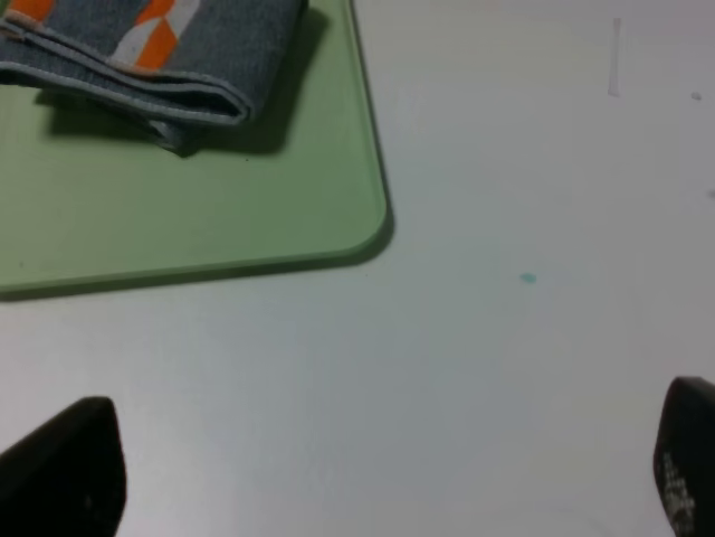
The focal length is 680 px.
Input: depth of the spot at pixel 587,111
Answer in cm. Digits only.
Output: 47.3
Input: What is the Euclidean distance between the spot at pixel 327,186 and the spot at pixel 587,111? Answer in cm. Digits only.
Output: 19.0
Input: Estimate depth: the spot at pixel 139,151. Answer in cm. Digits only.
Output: 44.7
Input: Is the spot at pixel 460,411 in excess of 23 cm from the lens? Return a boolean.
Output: true
